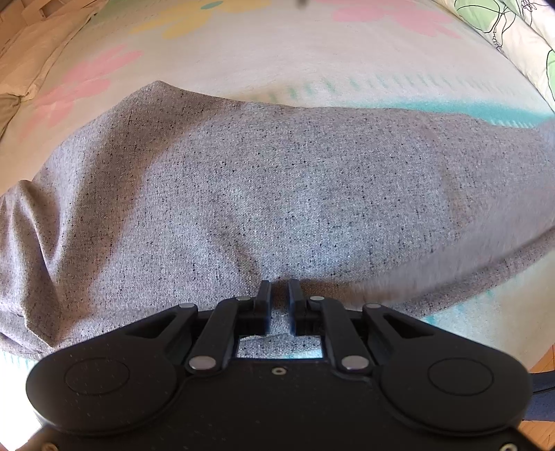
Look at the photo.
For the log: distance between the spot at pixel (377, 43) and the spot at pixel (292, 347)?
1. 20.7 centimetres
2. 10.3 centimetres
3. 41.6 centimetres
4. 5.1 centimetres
3
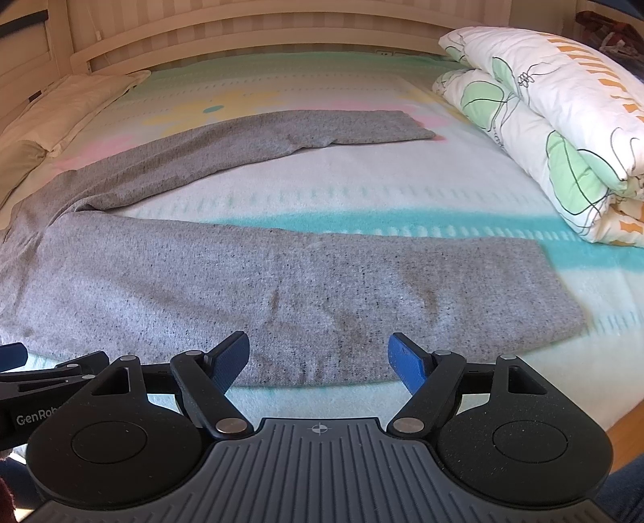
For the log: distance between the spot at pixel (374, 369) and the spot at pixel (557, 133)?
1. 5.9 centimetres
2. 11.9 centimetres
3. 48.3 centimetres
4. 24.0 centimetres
3
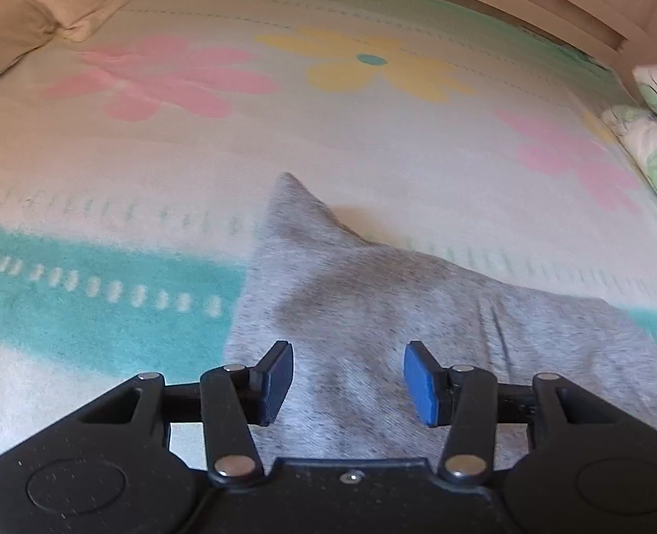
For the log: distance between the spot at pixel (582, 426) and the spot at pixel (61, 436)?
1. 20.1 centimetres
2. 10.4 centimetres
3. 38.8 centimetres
2
